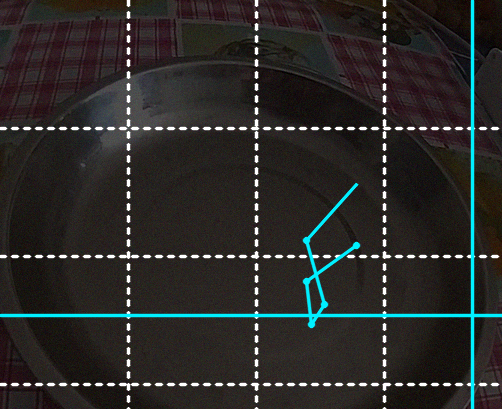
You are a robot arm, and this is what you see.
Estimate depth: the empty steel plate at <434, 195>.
In camera coordinates, the empty steel plate at <434, 195> has a depth of 25.1 cm.
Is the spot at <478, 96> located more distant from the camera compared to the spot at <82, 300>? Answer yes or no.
yes
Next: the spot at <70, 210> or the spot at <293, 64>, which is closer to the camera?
Out of the spot at <70, 210> and the spot at <293, 64>, closest to the camera is the spot at <70, 210>.
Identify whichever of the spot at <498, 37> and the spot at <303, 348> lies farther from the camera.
Between the spot at <498, 37> and the spot at <303, 348>, the one lying at greater depth is the spot at <498, 37>.
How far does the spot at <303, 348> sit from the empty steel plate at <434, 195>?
Between the empty steel plate at <434, 195> and the spot at <303, 348>, the distance is 11.6 cm.
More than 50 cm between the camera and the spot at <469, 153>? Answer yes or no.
no
